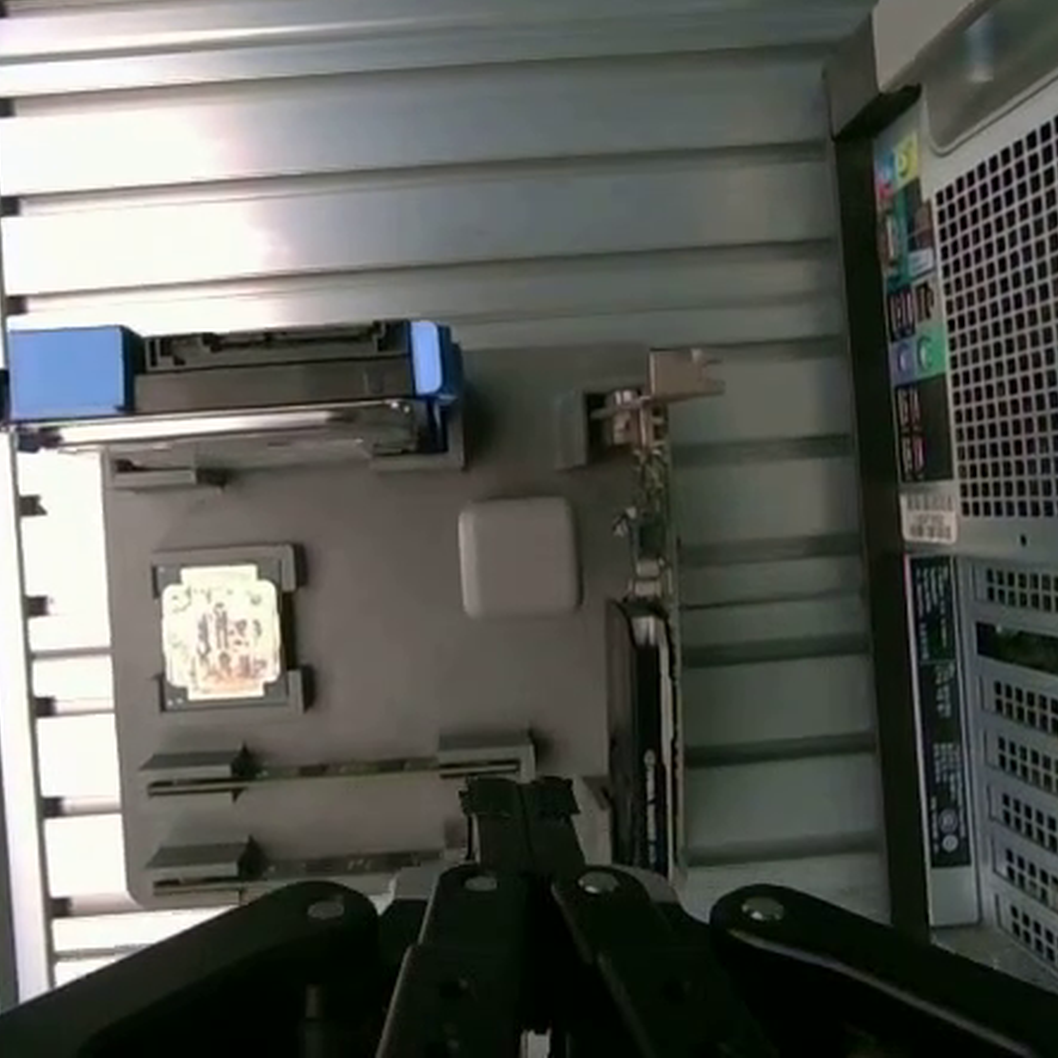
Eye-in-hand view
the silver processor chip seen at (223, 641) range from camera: 35 centimeters
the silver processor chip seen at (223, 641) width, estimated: 4 centimeters
